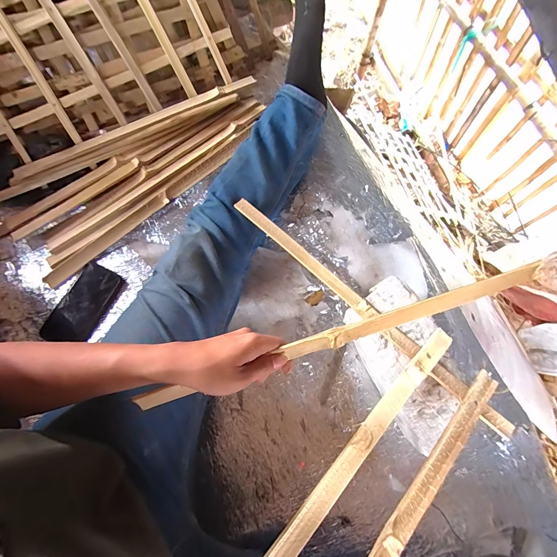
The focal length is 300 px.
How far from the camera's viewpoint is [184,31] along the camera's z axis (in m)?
0.643

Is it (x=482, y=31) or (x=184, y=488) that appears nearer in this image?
(x=184, y=488)

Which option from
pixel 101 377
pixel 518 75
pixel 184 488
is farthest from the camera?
pixel 518 75

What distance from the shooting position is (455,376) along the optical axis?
423mm

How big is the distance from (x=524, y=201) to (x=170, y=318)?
1.340 meters

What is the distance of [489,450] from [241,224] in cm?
55.3

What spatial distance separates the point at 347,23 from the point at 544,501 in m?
2.240

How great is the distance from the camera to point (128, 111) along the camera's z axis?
2.160ft

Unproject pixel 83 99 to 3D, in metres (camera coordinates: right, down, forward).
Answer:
(-0.400, -0.367, 0.611)

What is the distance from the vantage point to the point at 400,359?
44.2 cm

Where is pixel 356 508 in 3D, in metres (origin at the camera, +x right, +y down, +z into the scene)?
(0.120, 0.354, 0.458)

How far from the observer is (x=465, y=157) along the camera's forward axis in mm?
1290

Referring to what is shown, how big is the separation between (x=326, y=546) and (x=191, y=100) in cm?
83.6

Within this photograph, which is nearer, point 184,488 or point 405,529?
point 405,529

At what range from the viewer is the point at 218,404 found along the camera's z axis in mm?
508

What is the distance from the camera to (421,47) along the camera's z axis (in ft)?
4.616

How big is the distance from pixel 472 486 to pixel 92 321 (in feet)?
2.311

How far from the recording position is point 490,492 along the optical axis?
0.470 metres

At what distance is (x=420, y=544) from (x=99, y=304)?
0.663m

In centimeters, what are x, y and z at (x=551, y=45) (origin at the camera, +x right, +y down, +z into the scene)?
(68.7, -58.5, 74.8)

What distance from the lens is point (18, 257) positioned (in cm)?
58.7

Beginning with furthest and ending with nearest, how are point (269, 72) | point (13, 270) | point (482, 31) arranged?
point (482, 31), point (269, 72), point (13, 270)
